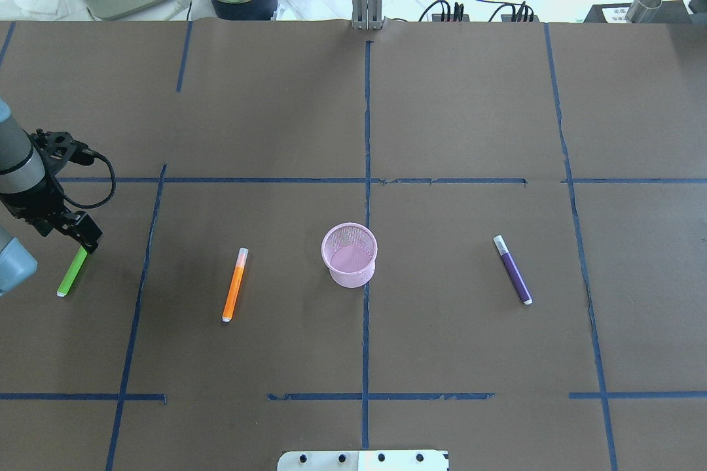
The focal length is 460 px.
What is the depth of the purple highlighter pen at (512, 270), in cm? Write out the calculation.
Opposite edges: (496, 235), (528, 304)
Physical size ≈ 13.6 cm
Apparent size = √((528 - 496)² + (304 - 235)²) = 76 px
Depth = focal length · physical size / apparent size = 460 · 13.6 / 76 = 82.3 cm
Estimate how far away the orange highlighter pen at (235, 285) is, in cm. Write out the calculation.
Opposite edges: (225, 322), (245, 248)
Physical size ≈ 13.6 cm
Apparent size = √((245 - 225)² + (322 - 248)²) = 77 px
Depth = focal length · physical size / apparent size = 460 · 13.6 / 77 = 81.2 cm
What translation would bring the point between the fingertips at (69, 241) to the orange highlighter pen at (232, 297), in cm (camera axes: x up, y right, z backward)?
-9.9, 28.5, 0.0
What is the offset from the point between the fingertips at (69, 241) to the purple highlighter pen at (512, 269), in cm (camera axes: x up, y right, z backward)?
-5.2, 78.3, -2.3
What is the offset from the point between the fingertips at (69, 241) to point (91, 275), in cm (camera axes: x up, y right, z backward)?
-6.3, 2.6, -2.0
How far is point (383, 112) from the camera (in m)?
0.953
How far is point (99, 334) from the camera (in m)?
0.788
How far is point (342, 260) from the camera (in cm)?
83.4
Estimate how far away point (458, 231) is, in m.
0.861
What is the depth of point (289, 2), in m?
1.188
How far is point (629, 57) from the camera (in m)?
1.015
